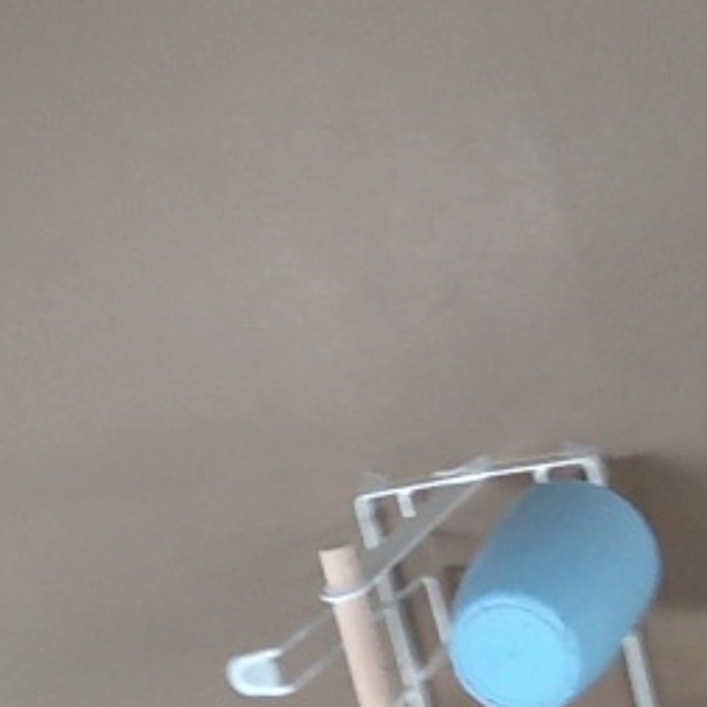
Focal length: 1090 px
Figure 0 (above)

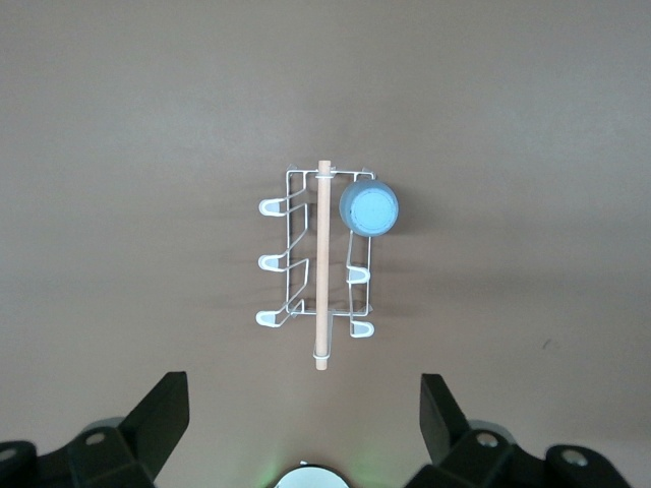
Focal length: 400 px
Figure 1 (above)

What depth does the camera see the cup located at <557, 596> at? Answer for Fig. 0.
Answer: 407 mm
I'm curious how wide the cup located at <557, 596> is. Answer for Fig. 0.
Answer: 69 mm
